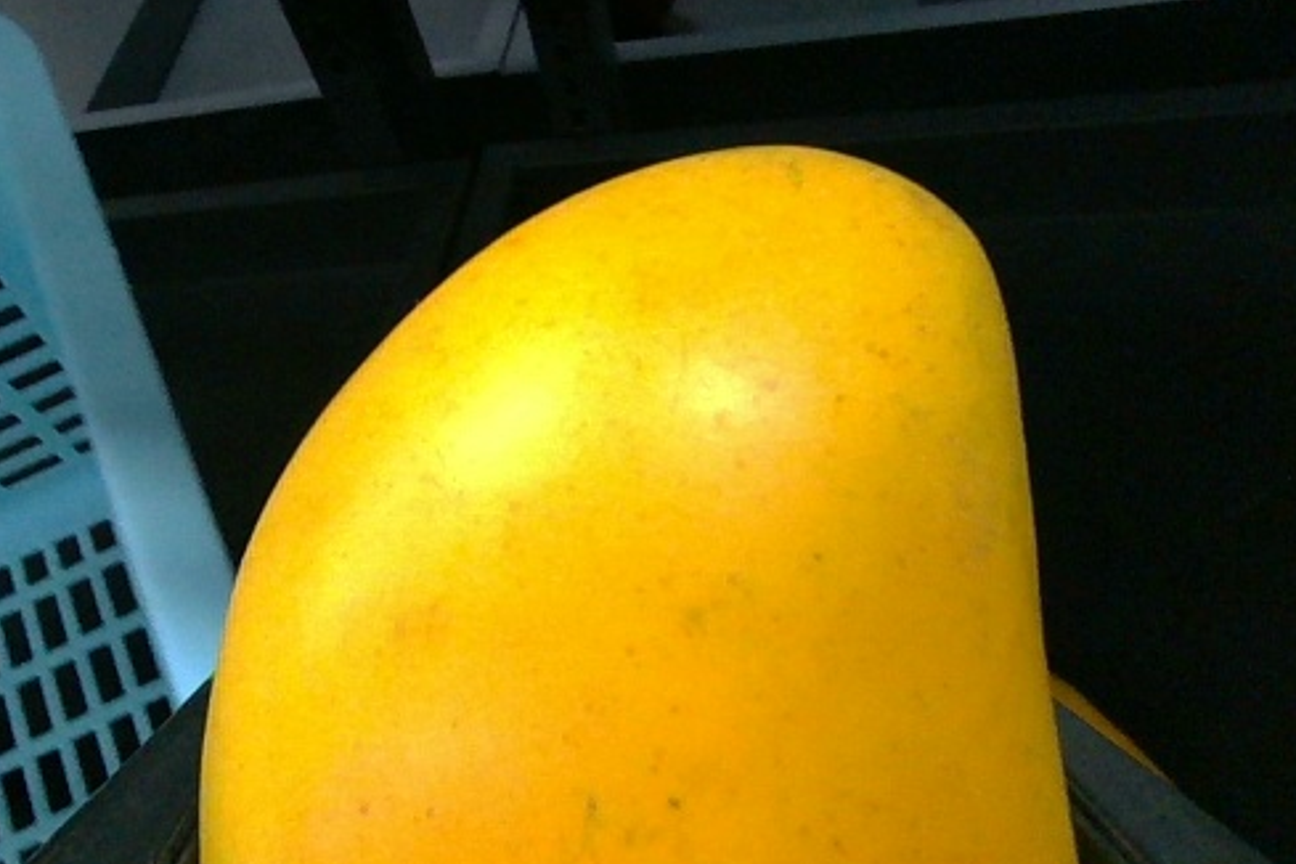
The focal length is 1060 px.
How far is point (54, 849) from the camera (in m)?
0.068
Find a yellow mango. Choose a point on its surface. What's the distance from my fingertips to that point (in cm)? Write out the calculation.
Where the fingertips would meet: at (582, 644), depth ~ 10.0 cm
Yellow mango: at (632, 711), depth ~ 5.9 cm
Ahead = object depth - fingertip depth = 5.9 - 10.0 = -4.1 cm
Right of the fingertips ~ 0.0 cm
Down from the fingertips ~ -0.5 cm
Straight-line distance = sqrt(ahead**2 + right**2 + down**2) = sqrt((-4.1)**2 + 0.0**2 + (-0.5)**2) = 4.1 cm
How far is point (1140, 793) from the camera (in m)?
0.073
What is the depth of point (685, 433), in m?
0.063
